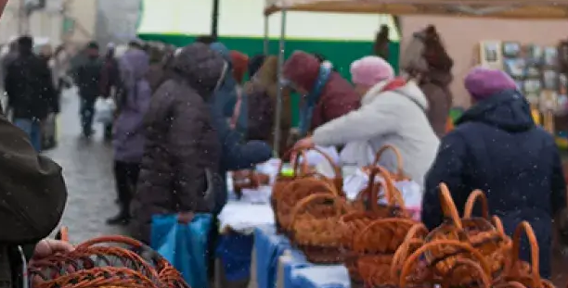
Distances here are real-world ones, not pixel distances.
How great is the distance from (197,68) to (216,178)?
0.83 meters

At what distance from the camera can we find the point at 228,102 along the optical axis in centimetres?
1054

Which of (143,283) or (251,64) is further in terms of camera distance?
(251,64)

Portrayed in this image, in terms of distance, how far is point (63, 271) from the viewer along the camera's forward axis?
2730 millimetres

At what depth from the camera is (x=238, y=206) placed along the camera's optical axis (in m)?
8.21

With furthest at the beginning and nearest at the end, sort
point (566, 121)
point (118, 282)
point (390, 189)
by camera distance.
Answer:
point (566, 121) → point (390, 189) → point (118, 282)

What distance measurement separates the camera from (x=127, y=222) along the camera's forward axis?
41.1 ft

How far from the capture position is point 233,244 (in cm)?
817

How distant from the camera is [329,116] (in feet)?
33.8

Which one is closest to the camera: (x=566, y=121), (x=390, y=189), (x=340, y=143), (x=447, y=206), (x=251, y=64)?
(x=447, y=206)

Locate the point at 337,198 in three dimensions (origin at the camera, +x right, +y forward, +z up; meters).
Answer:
(0.26, 6.08, -0.27)

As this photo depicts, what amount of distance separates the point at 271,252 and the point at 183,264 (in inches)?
57.7

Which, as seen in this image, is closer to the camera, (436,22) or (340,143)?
(340,143)

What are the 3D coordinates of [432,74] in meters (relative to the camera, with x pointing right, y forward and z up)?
(1.25, 10.53, 0.58)

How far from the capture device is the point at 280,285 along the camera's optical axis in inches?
244

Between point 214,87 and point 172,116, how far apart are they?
34cm

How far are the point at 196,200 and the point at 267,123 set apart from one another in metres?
5.26

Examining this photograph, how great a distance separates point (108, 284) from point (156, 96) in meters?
5.20

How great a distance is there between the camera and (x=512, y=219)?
582cm

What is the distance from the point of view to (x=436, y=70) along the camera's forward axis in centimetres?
1052

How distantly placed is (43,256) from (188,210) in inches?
202

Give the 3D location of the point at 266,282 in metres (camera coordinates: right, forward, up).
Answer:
(-0.09, 6.77, -0.75)
